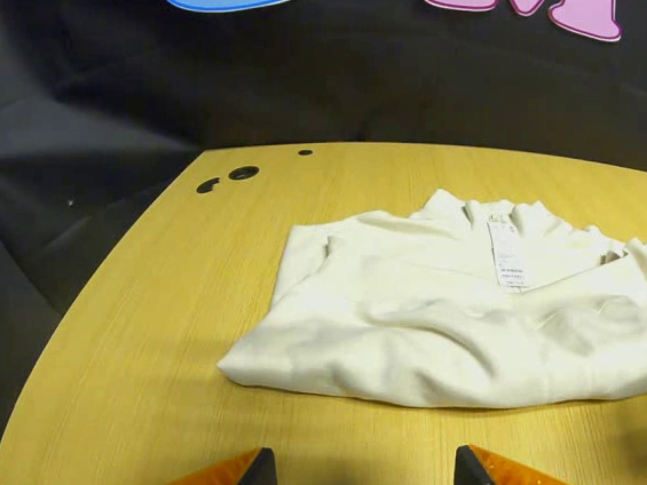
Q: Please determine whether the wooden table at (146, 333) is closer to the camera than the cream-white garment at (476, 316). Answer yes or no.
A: No.
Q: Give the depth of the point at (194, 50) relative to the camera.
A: Looks like 47.7 cm.
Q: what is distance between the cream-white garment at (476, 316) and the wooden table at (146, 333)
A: 32.0 cm or so.
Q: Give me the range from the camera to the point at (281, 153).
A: Looks like 69.9 cm.
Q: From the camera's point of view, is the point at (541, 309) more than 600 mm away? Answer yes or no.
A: No.
